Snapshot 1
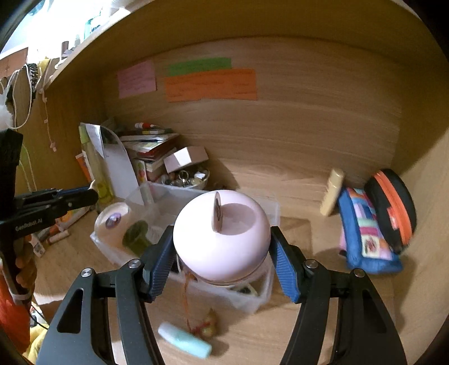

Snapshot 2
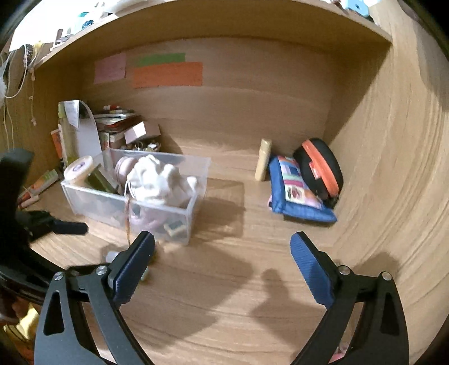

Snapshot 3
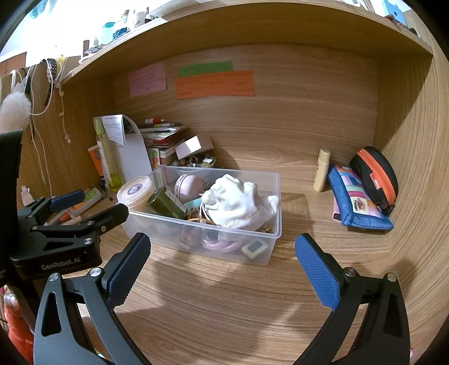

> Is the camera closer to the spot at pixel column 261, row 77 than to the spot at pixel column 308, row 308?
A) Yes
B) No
B) No
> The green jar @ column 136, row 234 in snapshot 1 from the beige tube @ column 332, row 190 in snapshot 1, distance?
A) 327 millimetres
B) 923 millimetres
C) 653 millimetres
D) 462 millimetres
A) 327 millimetres
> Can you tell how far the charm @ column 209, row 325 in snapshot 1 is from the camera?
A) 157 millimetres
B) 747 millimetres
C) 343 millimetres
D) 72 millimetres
A) 157 millimetres
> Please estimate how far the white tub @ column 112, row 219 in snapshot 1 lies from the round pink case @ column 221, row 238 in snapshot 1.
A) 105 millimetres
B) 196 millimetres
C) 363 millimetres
B) 196 millimetres
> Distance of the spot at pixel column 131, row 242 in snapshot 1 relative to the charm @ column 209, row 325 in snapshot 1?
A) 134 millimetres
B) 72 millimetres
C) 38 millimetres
A) 134 millimetres
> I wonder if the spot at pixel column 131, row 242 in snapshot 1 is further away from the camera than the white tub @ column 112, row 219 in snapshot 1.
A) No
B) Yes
A) No
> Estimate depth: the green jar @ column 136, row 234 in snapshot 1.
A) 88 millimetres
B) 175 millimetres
B) 175 millimetres
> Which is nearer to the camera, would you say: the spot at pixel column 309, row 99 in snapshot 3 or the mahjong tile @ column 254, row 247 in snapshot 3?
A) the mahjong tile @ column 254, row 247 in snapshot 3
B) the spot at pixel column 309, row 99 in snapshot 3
A) the mahjong tile @ column 254, row 247 in snapshot 3
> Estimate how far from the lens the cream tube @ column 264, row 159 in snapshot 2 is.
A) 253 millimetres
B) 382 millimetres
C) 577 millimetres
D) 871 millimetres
B) 382 millimetres
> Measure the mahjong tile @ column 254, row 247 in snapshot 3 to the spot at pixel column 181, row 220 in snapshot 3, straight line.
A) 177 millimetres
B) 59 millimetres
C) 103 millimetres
C) 103 millimetres
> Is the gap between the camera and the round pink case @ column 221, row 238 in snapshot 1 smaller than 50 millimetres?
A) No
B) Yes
A) No
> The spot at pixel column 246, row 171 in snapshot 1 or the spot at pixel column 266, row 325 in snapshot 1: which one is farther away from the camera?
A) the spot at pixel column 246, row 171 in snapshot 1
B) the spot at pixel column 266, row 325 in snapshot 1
A) the spot at pixel column 246, row 171 in snapshot 1
